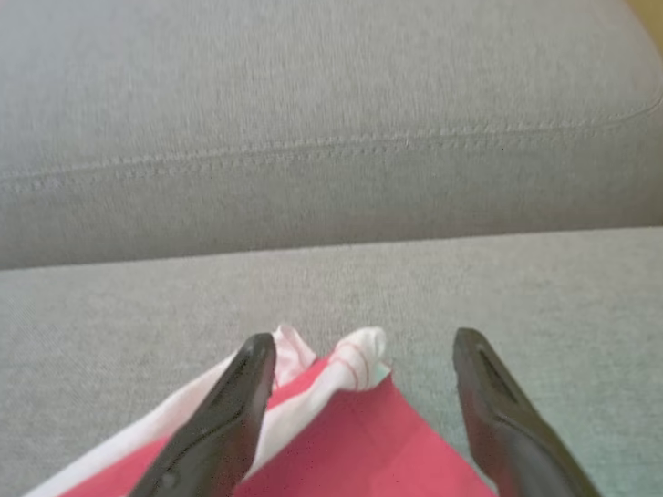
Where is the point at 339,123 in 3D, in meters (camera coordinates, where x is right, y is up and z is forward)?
(0.005, 0.074, 0.282)

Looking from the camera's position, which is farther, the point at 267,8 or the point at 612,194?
the point at 267,8

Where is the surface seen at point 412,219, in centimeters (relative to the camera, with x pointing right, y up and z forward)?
(5.2, 1.8, 29.0)

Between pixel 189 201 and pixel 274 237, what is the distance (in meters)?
0.06

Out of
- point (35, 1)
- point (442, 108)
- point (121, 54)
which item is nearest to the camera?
point (442, 108)

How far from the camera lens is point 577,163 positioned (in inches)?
11.08

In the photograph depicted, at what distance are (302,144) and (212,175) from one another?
58 millimetres

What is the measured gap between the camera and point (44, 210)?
0.980ft

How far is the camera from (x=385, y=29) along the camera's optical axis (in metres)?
0.30

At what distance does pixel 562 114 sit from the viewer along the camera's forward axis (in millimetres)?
277

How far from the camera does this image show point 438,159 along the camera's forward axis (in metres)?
0.28

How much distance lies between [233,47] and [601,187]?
25.3 centimetres

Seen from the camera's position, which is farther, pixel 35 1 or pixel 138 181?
pixel 35 1

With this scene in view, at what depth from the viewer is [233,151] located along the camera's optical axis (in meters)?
0.28

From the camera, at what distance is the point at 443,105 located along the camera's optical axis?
279mm

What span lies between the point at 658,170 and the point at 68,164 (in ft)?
1.24

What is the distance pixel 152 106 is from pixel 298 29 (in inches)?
4.14

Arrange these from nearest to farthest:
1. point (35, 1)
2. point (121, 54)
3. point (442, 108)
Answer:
point (442, 108), point (121, 54), point (35, 1)

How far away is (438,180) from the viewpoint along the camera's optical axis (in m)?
0.28

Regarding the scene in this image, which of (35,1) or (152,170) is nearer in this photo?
(152,170)

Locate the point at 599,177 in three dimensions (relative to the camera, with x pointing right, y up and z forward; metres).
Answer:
(0.171, 0.045, 0.284)

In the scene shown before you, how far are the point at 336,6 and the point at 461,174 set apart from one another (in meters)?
0.14

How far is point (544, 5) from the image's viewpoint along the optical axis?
0.32 m
